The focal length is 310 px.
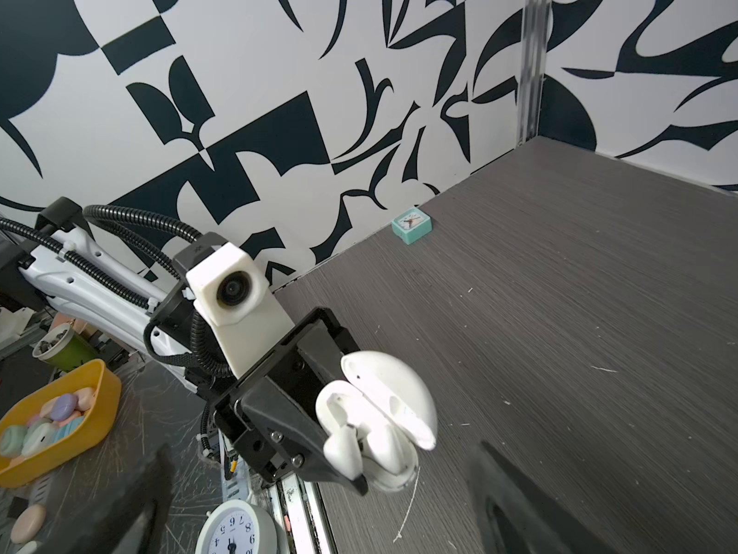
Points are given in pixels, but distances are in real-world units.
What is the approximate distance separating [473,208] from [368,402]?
0.601 meters

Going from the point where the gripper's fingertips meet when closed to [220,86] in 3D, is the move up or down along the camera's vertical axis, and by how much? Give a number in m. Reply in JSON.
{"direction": "up", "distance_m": 0.344}

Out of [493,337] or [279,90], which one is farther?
[279,90]

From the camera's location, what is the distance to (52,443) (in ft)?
1.536

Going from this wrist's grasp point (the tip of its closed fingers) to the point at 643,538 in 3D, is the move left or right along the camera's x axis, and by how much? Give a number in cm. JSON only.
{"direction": "right", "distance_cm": 25.7}

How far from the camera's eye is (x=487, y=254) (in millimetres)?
581

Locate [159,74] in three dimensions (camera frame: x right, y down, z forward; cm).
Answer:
(-31.9, -29.1, 43.2)

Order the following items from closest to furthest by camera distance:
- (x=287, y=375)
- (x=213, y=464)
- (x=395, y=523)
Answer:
(x=287, y=375) < (x=395, y=523) < (x=213, y=464)

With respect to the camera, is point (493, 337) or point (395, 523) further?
point (493, 337)

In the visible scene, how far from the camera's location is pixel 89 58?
0.384m

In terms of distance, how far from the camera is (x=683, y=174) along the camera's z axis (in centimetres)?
61.1

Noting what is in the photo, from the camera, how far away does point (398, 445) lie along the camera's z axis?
123 millimetres

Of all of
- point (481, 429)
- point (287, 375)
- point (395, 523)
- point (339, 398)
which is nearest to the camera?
point (339, 398)

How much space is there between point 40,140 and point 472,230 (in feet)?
2.392

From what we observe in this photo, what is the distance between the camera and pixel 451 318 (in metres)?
0.511

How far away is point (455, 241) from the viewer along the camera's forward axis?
0.620 metres

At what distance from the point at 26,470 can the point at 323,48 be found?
861 millimetres

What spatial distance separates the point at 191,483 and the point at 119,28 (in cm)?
61.7

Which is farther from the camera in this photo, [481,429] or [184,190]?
[184,190]

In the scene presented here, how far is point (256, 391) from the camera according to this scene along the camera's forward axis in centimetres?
16.4

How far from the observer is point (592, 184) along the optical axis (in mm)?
629

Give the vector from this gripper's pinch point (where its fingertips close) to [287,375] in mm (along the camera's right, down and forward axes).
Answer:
(-34, 4, 87)

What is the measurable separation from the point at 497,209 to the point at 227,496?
647mm

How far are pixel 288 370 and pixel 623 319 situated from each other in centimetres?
45.8

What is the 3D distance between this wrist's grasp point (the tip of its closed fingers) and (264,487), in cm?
39.0

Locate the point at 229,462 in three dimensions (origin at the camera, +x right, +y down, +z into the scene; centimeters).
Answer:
(-20.2, 25.1, 41.9)

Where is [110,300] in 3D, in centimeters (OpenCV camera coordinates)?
(-26.1, 2.2, 27.7)
